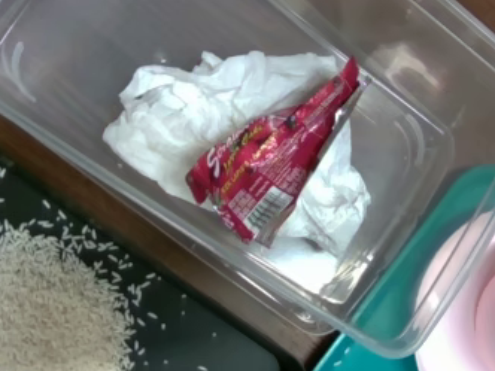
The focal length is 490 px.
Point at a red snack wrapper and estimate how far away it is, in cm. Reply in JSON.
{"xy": [252, 172], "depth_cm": 29.8}
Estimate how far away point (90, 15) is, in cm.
32.4
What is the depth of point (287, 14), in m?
0.349
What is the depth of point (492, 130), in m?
0.313
